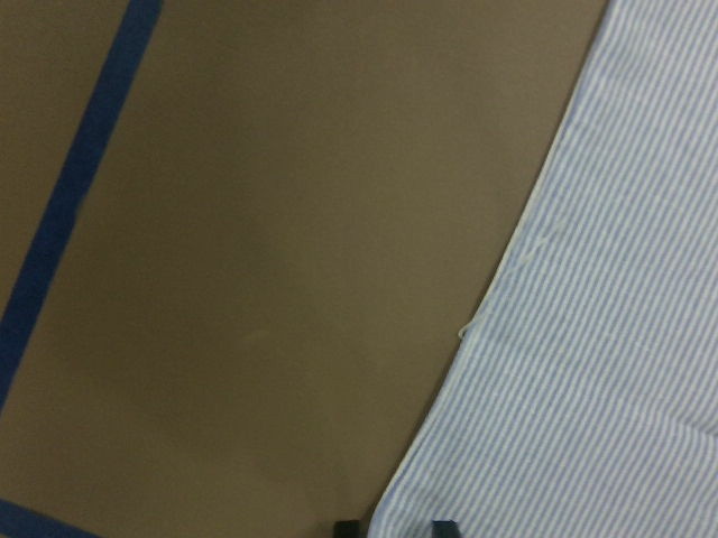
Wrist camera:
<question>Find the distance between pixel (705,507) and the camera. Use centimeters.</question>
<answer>Close to 15.5 centimeters.</answer>
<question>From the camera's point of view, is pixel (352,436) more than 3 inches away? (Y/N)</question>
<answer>Y</answer>
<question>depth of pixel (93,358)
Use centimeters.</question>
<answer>It's roughly 15.6 centimeters from the lens.</answer>
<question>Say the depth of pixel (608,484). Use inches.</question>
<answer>I'd estimate 6.1 inches.</answer>
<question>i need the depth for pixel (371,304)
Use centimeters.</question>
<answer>Estimated at 15.7 centimeters.</answer>
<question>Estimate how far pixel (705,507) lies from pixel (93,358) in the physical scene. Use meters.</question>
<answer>About 0.188 meters apart.</answer>
